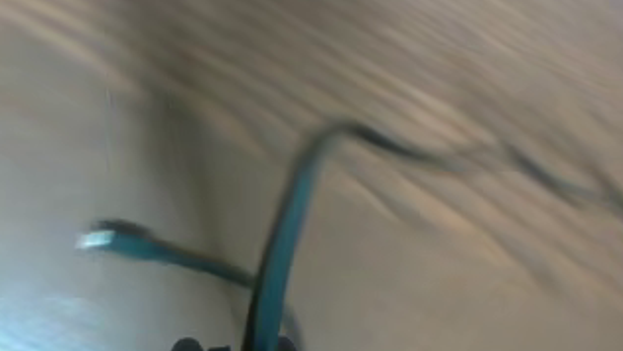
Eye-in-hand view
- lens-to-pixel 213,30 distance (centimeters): 31.4
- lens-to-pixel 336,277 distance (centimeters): 32.5
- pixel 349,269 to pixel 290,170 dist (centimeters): 5.8
